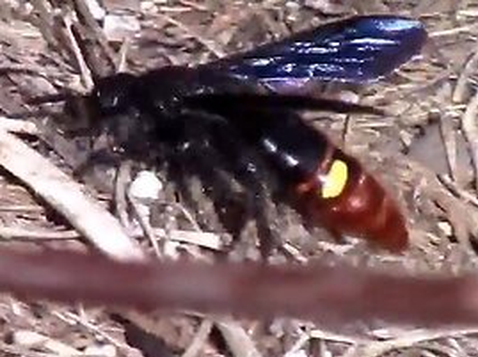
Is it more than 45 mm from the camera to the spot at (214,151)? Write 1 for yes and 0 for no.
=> 1
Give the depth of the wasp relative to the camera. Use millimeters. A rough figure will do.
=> Approx. 105 mm
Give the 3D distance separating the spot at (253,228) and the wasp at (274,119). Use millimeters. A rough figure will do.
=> Approx. 6 mm
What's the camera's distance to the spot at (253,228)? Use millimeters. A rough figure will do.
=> Approx. 107 mm
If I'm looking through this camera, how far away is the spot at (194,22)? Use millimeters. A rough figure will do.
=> Approx. 112 mm
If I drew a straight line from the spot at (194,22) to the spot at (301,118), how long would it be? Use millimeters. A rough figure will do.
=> Approx. 10 mm
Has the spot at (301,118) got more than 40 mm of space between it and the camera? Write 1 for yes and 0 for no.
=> 1
